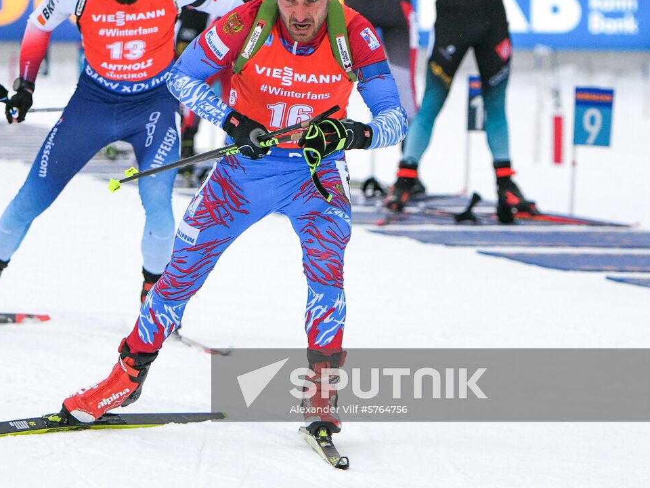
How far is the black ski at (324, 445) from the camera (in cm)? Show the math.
Edges: (304, 426), (343, 469)
Actual span: about 19.4 cm
Span in pixels = sqrt((343 - 304)^2 + (469 - 426)^2) = 58 px
Focal length: about 2540 px
Distance = focal length * actual span / span in pixels = 2540 * 19.4 / 58 = 849.6 cm
